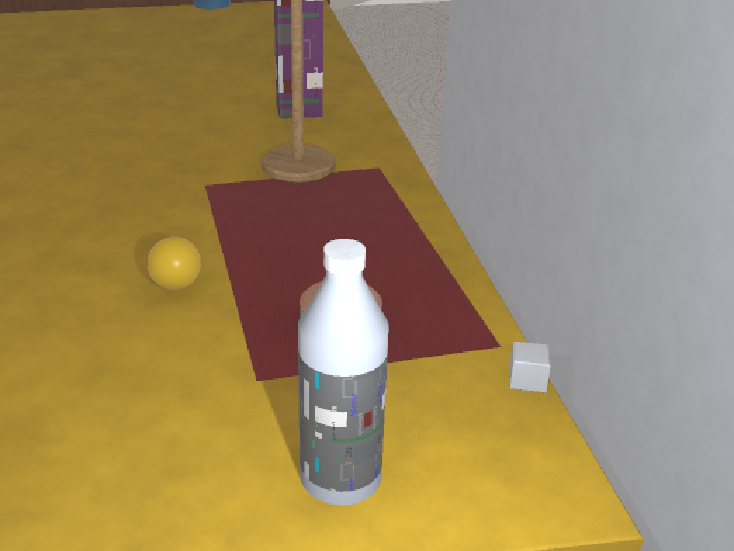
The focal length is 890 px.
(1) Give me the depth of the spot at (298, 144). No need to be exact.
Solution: 123 centimeters
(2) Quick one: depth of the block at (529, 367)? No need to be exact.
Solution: 84 centimeters
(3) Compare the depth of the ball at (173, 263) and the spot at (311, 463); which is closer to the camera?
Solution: the spot at (311, 463)
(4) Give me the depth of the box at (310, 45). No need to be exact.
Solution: 136 centimeters
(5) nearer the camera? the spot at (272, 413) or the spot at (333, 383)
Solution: the spot at (333, 383)
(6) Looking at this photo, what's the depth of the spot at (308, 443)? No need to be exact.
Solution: 71 centimeters
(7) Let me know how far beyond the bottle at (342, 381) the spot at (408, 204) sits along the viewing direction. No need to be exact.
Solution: 51 centimeters
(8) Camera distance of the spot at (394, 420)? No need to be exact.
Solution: 81 centimeters
